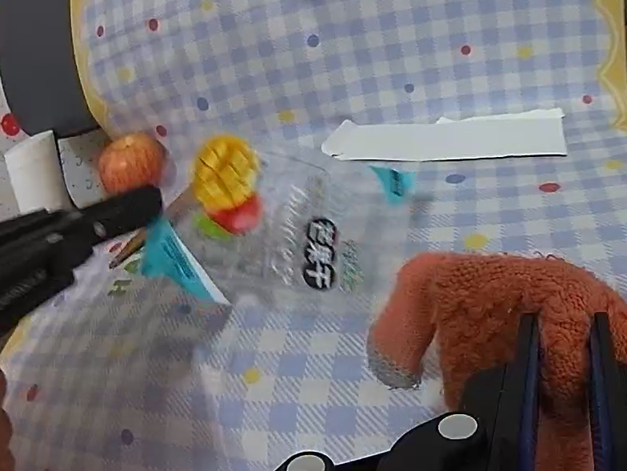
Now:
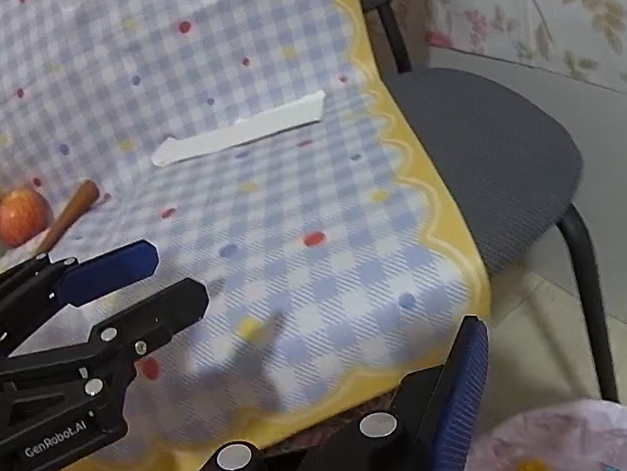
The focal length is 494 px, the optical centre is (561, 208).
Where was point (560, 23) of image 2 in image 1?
out of view
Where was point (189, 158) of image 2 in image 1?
[377, 159]
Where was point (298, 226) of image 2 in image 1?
hidden
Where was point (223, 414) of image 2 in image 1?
out of view
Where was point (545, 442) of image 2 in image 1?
out of view
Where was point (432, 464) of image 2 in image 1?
on the gripper
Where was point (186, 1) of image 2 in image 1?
out of view
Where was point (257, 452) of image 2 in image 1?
on the gripper
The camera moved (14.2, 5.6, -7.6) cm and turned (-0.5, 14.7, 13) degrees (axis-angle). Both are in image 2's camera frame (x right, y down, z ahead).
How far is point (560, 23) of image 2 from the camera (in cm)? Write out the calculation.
Match in image 1: out of view, so can't triangulate
Depth: about 58.4 cm
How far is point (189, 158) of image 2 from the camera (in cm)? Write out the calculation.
Match in image 1: (377, 159)
Lens distortion: too large to triangulate
Depth: about 41.2 cm
